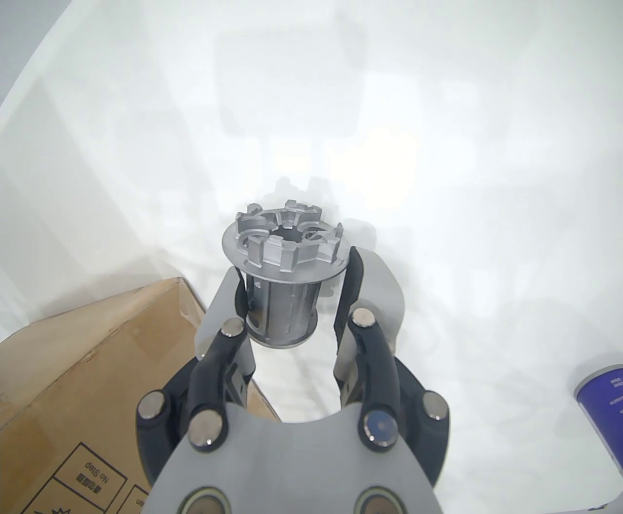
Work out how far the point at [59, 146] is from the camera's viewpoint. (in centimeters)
~14.1 centimeters.
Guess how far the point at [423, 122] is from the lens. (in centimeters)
~9.7 centimeters.
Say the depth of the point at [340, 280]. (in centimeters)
~14.6 centimeters.
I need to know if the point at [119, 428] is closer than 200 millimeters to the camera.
Yes.
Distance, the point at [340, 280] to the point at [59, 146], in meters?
~0.205 meters.
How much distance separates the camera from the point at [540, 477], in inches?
~8.0 inches.
